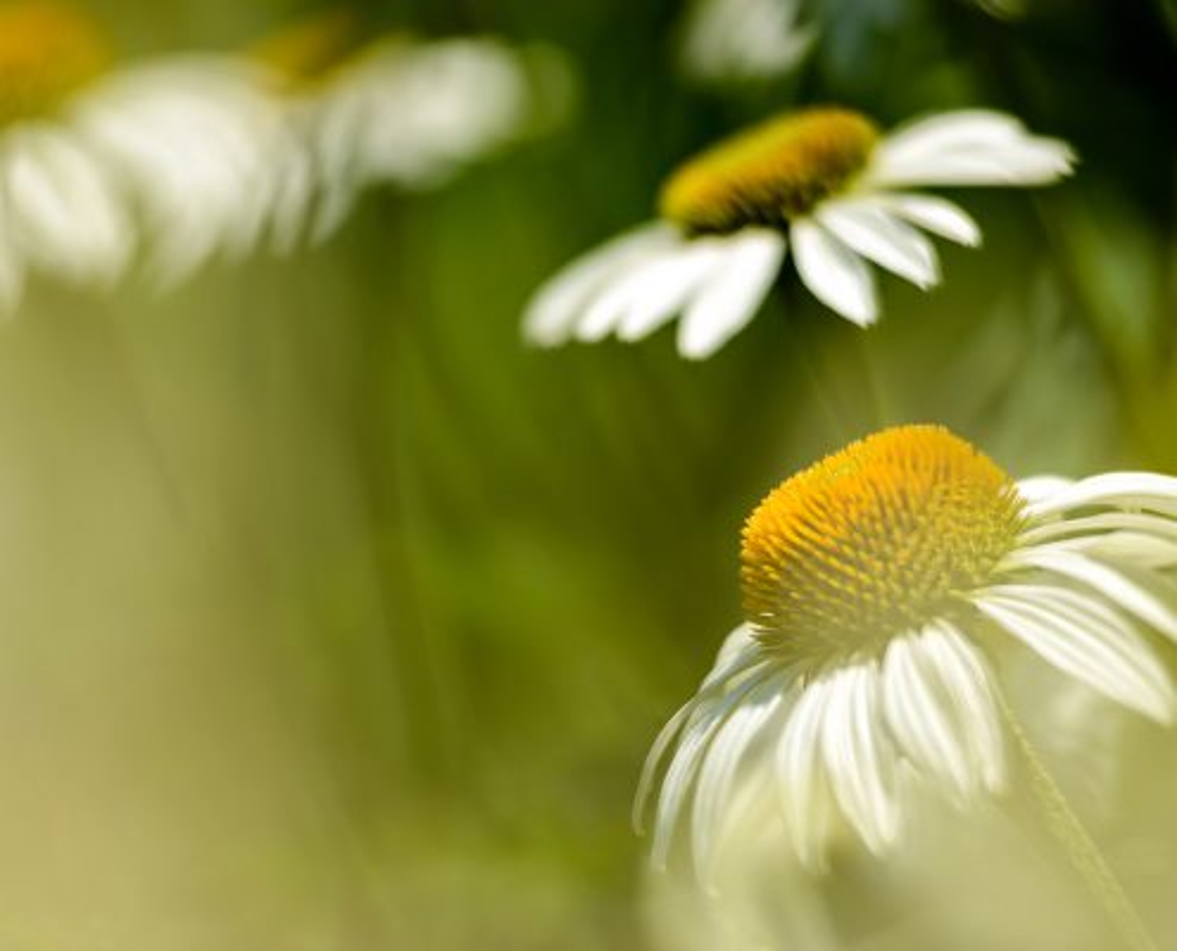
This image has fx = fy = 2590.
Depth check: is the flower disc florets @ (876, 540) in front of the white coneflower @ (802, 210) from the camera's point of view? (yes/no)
Yes.
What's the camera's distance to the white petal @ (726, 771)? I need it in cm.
28.4 centimetres.
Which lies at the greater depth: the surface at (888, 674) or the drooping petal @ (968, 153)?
The drooping petal @ (968, 153).
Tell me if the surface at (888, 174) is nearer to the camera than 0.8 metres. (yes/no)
Yes.
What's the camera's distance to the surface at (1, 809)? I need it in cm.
45.7 centimetres.
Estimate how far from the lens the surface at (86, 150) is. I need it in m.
0.481 metres.
